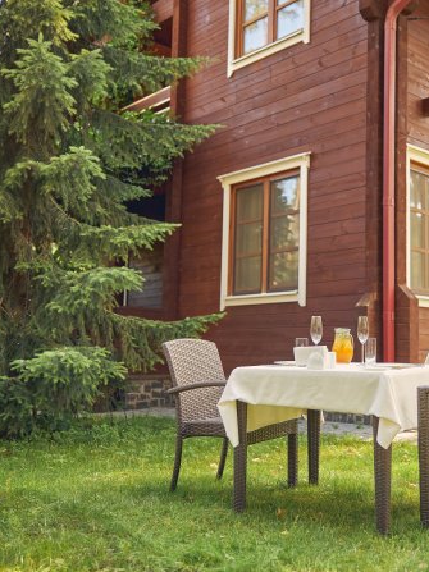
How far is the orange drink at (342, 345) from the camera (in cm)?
377.1
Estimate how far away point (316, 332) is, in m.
3.794
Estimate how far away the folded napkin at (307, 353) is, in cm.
370.9
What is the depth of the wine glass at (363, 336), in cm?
371.5
